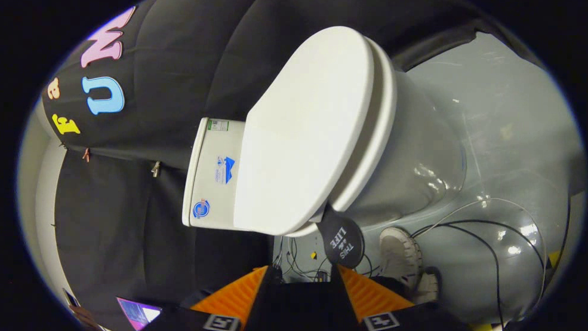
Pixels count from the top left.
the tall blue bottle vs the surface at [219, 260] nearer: Not in this picture.
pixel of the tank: [214, 171]
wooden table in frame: False.
